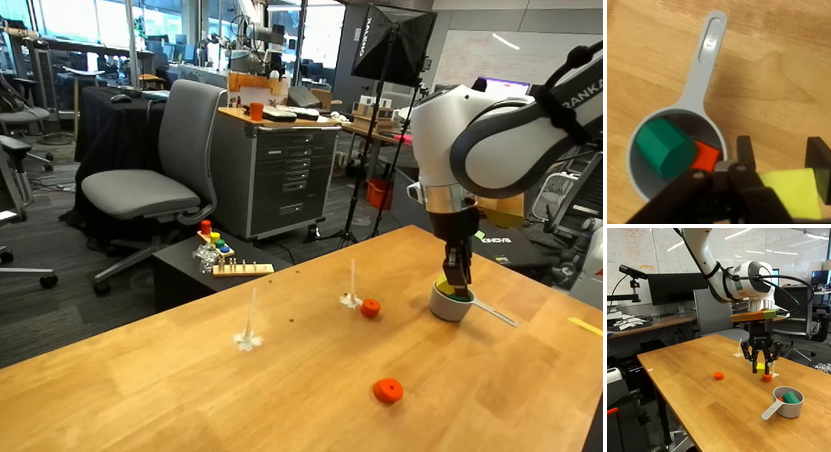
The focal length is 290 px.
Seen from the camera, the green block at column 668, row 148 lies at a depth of 0.23 meters.
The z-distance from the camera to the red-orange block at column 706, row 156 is 0.25 meters.
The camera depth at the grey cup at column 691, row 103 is 0.24 meters.
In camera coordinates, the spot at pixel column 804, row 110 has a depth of 0.28 meters.
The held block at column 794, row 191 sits 0.15 meters from the camera.
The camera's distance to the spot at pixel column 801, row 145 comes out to 0.27 meters.
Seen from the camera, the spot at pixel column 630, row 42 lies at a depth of 0.32 meters.
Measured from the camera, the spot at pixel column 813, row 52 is 0.28 meters away.
